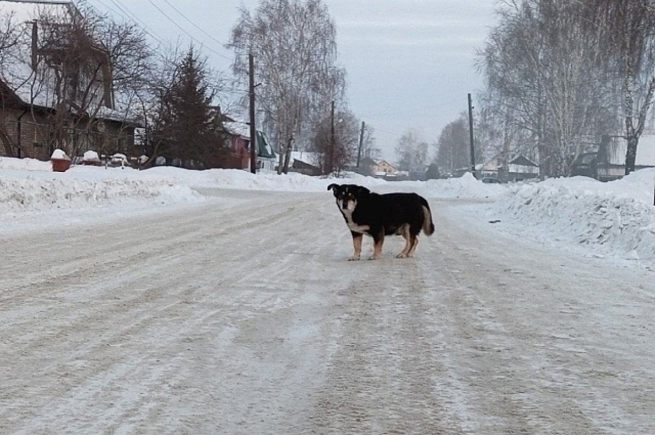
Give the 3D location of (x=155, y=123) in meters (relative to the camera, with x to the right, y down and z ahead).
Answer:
(-11.69, -6.37, 48.22)

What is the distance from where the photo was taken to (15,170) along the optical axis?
2222cm

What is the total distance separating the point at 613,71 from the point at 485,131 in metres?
19.7

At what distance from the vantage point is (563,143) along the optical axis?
40.7 metres

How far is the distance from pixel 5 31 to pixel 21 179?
26.0 metres

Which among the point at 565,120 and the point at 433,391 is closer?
the point at 433,391

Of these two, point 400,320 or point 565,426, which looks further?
point 400,320

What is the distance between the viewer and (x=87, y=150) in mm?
42906

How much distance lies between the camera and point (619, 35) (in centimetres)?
3300

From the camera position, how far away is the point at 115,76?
38875 millimetres

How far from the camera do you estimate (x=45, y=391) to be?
12.6 feet

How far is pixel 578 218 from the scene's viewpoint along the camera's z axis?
13.4 meters

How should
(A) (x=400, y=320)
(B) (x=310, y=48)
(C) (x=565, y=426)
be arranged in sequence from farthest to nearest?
(B) (x=310, y=48), (A) (x=400, y=320), (C) (x=565, y=426)

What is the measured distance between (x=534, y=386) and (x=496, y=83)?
43539 millimetres

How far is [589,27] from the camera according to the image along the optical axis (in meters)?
36.1

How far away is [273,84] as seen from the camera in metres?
54.8

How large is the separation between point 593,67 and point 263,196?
67.4 ft

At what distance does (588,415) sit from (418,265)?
18.1ft

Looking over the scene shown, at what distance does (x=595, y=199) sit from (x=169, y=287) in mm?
9358

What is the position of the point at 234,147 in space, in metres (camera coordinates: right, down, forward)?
(-8.41, -6.35, 64.56)

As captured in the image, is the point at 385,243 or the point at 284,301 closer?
the point at 284,301

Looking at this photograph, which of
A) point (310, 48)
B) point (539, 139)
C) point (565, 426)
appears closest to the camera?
point (565, 426)

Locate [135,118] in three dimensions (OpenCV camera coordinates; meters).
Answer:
(-12.39, -6.41, 45.88)
